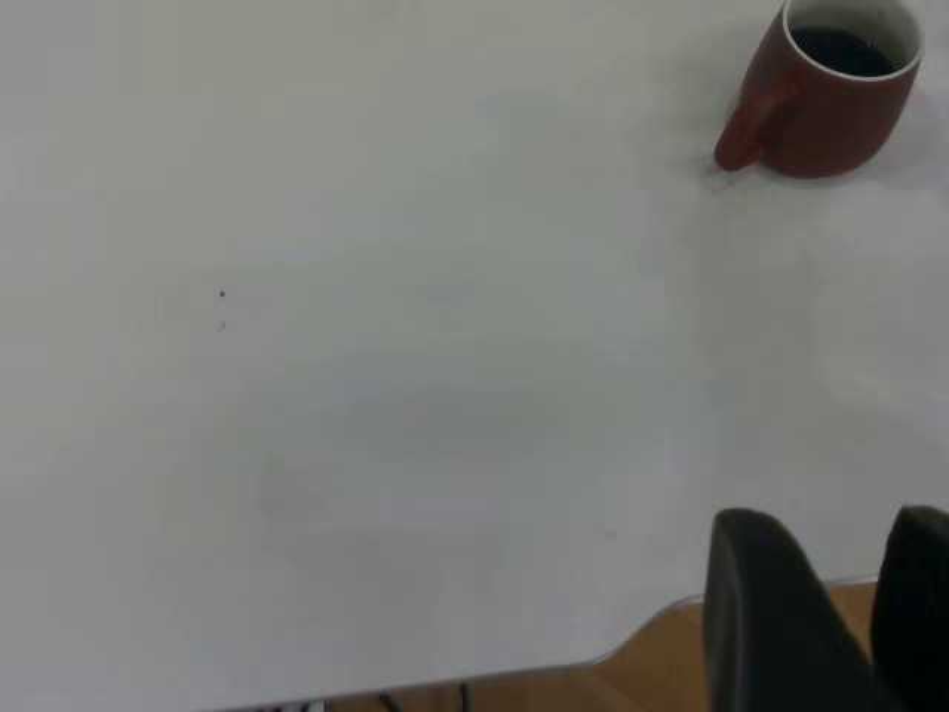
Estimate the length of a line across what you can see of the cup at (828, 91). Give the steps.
Real span ≈ 8.9 cm
Edges: (752, 61), (898, 120)
Span in pixels = √((898 − 752)² + (120 − 61)²) = 157 px
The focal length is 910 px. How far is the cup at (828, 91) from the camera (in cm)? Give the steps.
Distance = focal length × real span ÷ span in pixels = 910 × 8.9 ÷ 157 = 51.6 cm
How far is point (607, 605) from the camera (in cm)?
45.1
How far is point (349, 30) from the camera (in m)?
0.625
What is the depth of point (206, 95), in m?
0.601
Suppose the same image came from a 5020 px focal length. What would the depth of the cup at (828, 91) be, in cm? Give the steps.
Distance = focal length × real span ÷ span in pixels = 5020 × 8.9 ÷ 157 = 284.6 cm
